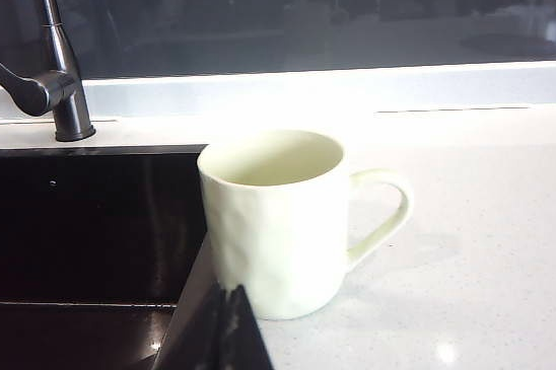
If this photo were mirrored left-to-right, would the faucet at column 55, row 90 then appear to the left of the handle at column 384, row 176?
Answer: no
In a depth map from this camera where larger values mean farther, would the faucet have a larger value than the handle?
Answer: yes
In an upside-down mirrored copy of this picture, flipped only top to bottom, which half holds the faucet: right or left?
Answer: left
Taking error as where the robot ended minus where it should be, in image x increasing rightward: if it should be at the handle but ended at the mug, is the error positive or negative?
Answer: negative
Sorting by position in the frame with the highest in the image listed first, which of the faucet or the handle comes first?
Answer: the faucet
